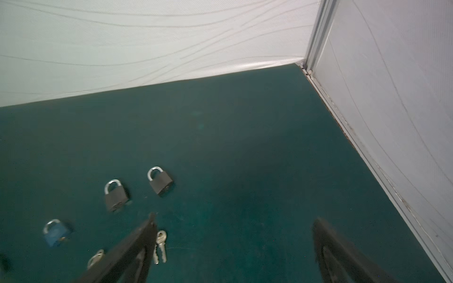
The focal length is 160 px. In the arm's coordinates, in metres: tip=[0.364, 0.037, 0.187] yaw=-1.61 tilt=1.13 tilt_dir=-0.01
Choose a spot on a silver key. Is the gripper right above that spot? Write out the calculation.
Silver key: at (161, 239)
Where the gripper would land: (240, 251)
Gap right in the picture ≈ -0.120 m
Gap up in the picture ≈ 0.015 m
Picture right, in the arm's axes = (cos(yaw), sin(yaw)) = (cos(-1.61), sin(-1.61)) = (-0.039, -0.999)
Picture up, in the arm's axes = (-sin(yaw), cos(yaw)) = (0.999, -0.039)
Move = gap right × picture right + gap up × picture up = -0.120 × (-0.039, -0.999) + 0.015 × (0.999, -0.039) = (0.020, 0.119) m
Target = tip + move = (0.364, 0.037) + (0.020, 0.119) = (0.384, 0.156) m
Length of the move = √(0.020² + 0.119²) = 0.121 m
Lined up (within 0.02 m)? 0.121 ≥ 0.02, so no
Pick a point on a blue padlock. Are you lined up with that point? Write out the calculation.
Blue padlock: at (55, 233)
Where the gripper would land: (240, 251)
Gap right in the picture ≈ -0.282 m
Gap up in the picture ≈ 0.025 m
Picture right, in the arm's axes = (cos(yaw), sin(yaw)) = (cos(-1.61), sin(-1.61)) = (-0.039, -0.999)
Picture up, in the arm's axes = (-sin(yaw), cos(yaw)) = (0.999, -0.039)
Move = gap right × picture right + gap up × picture up = -0.282 × (-0.039, -0.999) + 0.025 × (0.999, -0.039) = (0.036, 0.281) m
Target = tip + move = (0.364, 0.037) + (0.036, 0.281) = (0.400, 0.318) m
Length of the move = √(0.036² + 0.281²) = 0.283 m
Lined up (within 0.02 m)? 0.283 ≥ 0.02, so no
